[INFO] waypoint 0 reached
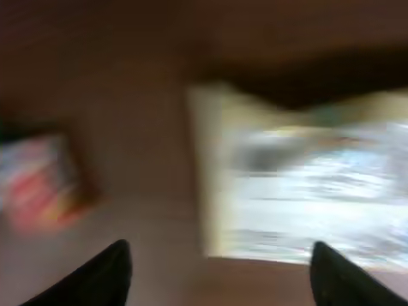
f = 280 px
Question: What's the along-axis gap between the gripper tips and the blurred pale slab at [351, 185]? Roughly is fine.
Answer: 0.10 m

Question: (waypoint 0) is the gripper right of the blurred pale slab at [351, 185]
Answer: no

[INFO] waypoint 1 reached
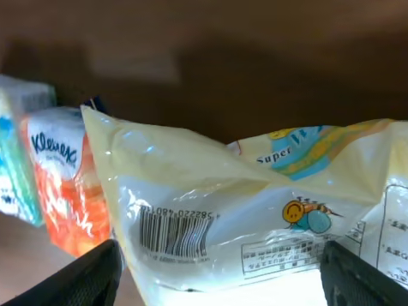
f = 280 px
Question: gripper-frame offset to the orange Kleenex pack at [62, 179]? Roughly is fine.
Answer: left 0.07 m, then up 0.01 m, then forward 0.04 m

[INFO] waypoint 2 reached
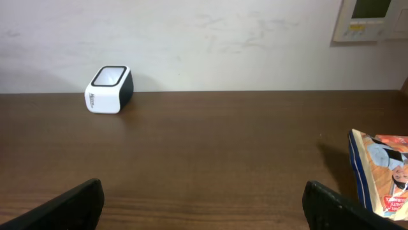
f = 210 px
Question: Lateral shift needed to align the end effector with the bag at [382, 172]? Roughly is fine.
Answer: right 0.23 m

